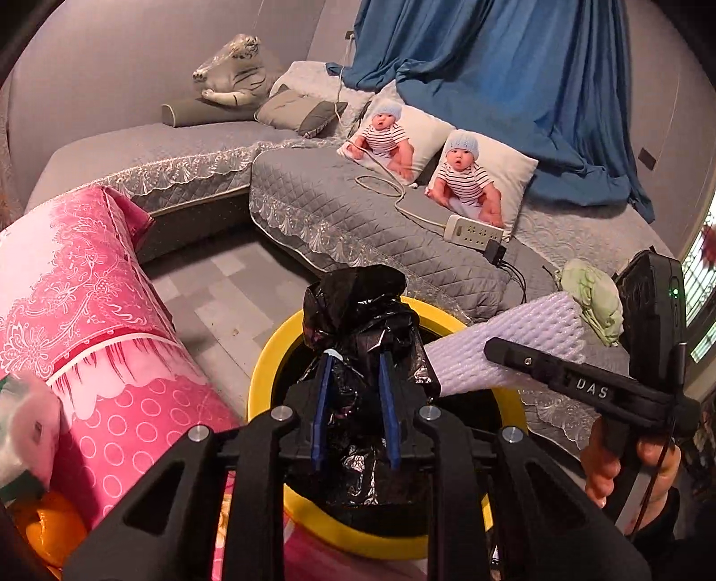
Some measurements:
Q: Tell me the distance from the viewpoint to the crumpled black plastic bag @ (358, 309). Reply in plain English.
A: Looks like 125 millimetres.
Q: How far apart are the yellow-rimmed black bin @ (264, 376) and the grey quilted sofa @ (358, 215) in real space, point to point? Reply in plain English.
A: It's about 628 millimetres.
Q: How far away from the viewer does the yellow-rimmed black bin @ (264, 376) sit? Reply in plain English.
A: Estimated at 201 millimetres.
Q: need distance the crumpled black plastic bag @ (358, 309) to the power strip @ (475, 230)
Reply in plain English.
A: roughly 690 millimetres
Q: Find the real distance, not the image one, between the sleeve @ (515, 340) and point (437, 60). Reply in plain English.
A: 1529 millimetres or so.
